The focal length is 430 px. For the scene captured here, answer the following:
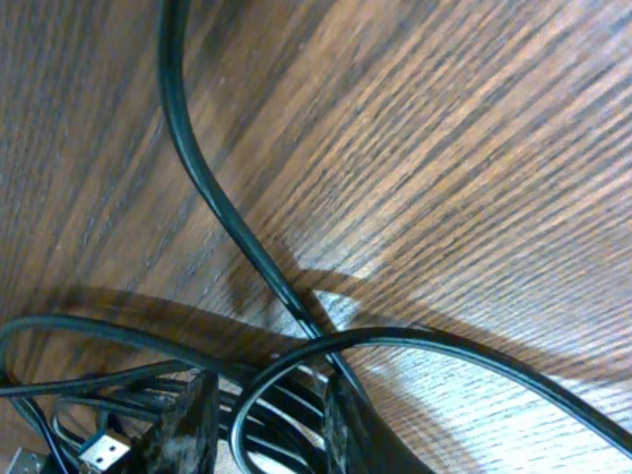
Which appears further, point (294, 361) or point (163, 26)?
point (294, 361)

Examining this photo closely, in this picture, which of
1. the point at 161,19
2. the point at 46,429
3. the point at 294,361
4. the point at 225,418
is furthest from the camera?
the point at 46,429

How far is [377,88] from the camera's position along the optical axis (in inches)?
2.41

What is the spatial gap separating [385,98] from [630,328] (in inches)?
2.15

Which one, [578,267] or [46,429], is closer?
[578,267]

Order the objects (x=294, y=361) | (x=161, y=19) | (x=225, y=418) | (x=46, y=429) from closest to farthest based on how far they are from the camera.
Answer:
(x=161, y=19)
(x=294, y=361)
(x=225, y=418)
(x=46, y=429)

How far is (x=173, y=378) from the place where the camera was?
12.0 centimetres

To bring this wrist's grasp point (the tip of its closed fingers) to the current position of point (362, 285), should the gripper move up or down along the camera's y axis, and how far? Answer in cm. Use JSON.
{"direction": "up", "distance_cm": 2.5}

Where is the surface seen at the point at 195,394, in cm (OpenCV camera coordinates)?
(-2.2, 2.9, 7.7)

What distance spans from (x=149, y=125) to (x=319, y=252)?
0.039 m

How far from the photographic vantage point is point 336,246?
7.9 cm

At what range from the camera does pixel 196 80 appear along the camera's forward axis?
6.7cm

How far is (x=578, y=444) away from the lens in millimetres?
93

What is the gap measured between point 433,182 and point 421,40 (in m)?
0.021

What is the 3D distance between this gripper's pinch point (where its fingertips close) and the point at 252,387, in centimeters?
0.7

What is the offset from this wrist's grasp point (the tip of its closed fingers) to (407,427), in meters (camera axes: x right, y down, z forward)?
(0.031, 0.011, 0.010)

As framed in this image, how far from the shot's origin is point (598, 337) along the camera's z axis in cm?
7.6

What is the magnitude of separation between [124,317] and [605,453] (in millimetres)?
114

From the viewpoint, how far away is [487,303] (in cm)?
7.8

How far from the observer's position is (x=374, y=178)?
69 millimetres

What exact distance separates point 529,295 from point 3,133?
10.7 cm

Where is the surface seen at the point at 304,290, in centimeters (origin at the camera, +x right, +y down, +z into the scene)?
(-0.2, 1.1, 8.7)

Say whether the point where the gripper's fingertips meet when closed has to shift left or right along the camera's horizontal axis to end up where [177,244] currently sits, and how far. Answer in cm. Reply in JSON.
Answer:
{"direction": "left", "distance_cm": 2.1}

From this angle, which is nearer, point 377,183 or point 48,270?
point 377,183

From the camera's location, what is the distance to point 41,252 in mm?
104

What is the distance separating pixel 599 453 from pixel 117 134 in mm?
115

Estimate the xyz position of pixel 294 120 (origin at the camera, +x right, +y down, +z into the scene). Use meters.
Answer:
(-0.004, -0.018, 0.067)
